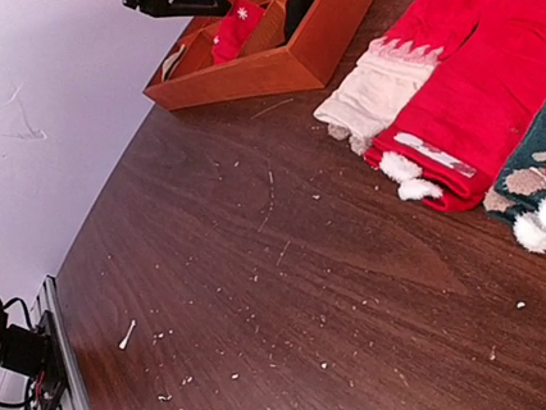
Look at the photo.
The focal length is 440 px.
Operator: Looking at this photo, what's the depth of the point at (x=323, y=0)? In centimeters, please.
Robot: 34.5 centimeters.
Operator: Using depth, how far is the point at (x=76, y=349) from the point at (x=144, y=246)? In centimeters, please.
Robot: About 16.6 centimeters apart.
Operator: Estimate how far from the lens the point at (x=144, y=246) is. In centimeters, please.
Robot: That's 45.9 centimeters.
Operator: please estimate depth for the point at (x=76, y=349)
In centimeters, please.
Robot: Approximately 47.9 centimeters.
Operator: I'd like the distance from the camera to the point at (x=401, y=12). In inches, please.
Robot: The point at (x=401, y=12) sits about 13.2 inches away.
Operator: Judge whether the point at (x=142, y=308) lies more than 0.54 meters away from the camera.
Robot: no
